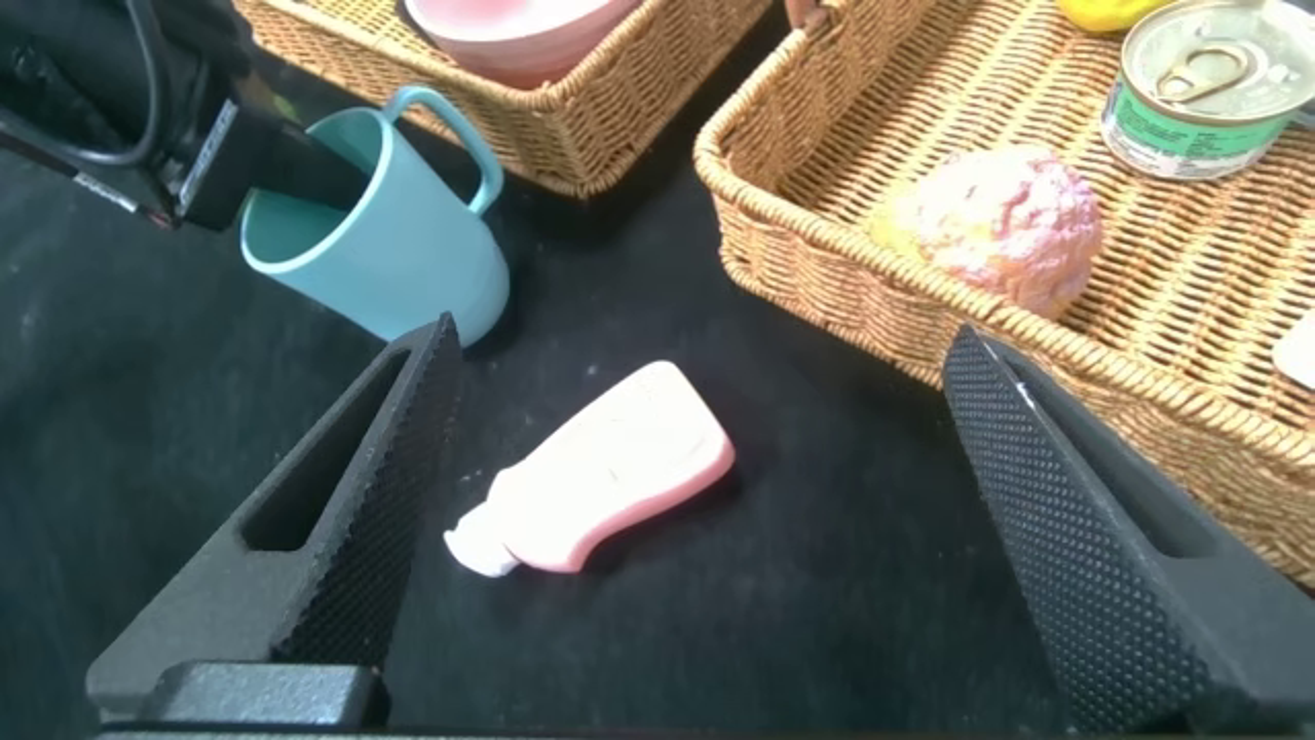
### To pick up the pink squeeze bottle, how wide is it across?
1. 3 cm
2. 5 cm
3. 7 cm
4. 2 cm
2

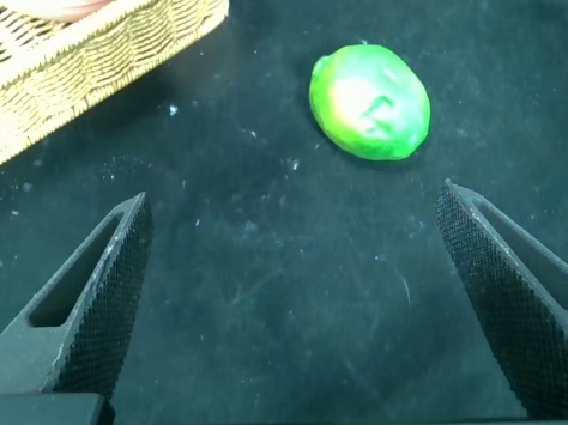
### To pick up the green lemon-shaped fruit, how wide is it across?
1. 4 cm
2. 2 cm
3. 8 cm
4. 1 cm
3

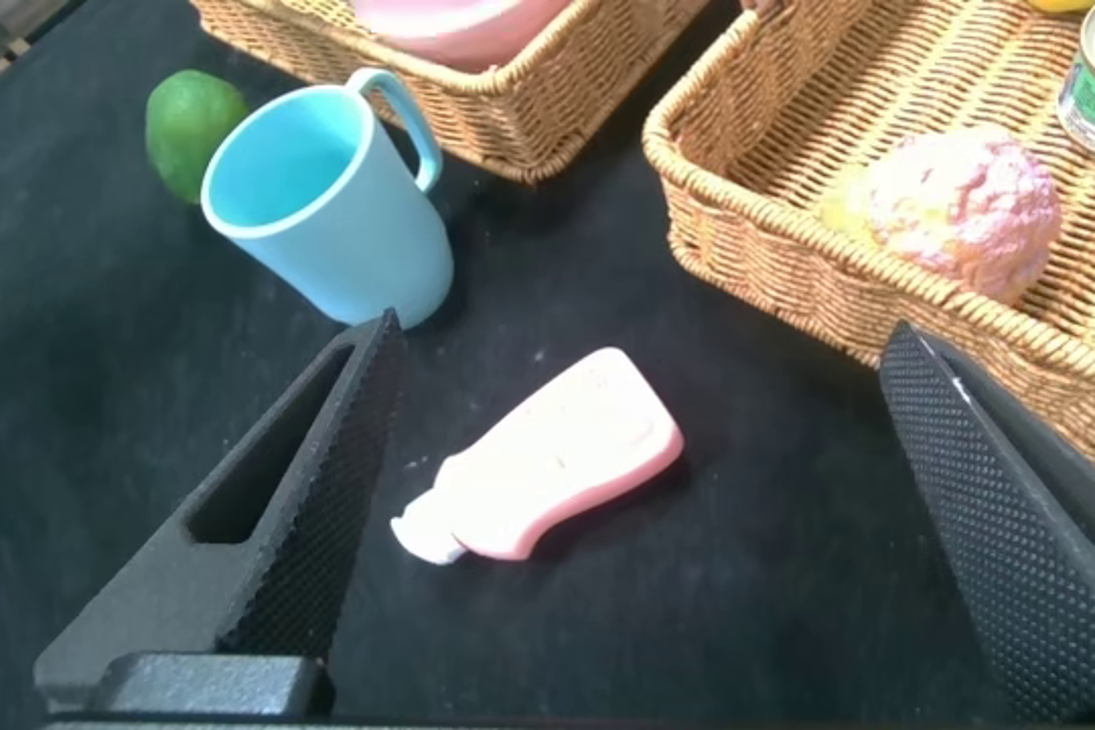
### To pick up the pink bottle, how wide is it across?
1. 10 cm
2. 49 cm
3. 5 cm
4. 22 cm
3

